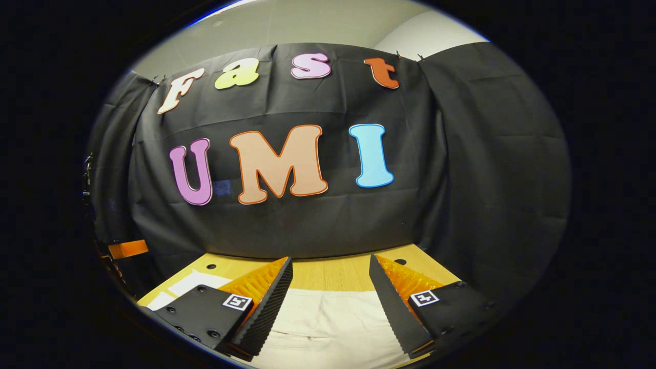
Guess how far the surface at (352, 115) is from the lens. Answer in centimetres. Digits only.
62.2
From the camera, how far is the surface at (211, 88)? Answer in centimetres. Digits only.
47.2
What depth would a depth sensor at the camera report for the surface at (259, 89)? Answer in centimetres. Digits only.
53.3
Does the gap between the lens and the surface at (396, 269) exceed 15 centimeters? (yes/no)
No
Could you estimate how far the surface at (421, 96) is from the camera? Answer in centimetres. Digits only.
66.7
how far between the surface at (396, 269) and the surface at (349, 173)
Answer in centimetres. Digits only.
54.4
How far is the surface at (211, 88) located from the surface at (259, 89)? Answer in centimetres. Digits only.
26.9
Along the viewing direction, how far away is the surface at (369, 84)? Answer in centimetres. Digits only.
61.3
